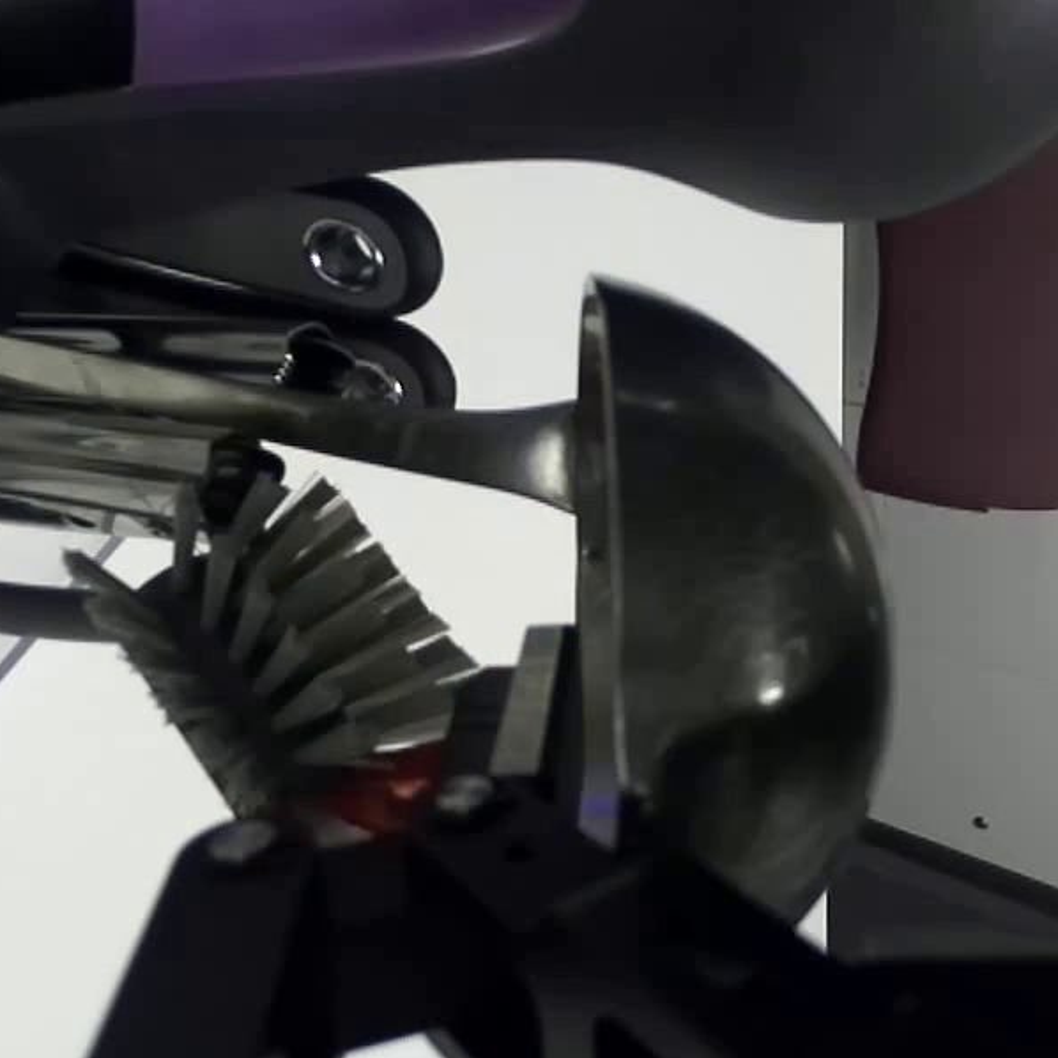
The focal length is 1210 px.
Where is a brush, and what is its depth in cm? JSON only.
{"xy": [298, 660], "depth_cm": 17.5}
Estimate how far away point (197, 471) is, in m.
0.189
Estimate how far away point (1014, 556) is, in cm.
171.9
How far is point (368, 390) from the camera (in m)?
0.205
